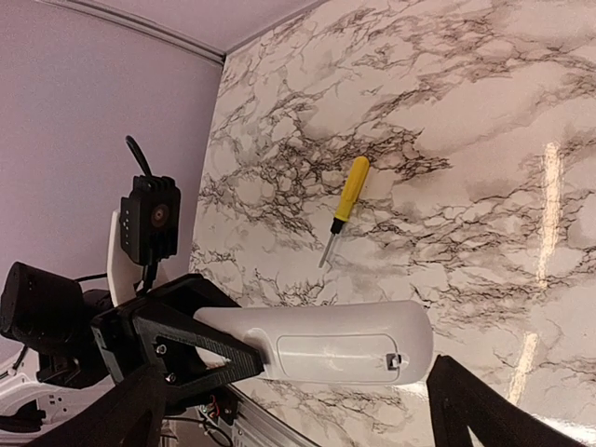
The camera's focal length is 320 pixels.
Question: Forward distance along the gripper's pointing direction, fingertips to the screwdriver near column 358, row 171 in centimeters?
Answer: About 30.2cm

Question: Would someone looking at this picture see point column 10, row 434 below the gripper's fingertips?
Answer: Yes

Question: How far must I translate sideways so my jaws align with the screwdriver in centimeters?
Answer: Right by 8.0cm

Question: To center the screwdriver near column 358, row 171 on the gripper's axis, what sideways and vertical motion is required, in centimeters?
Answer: Right by 8.0cm, down by 2.8cm

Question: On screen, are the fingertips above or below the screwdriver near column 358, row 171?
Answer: Below

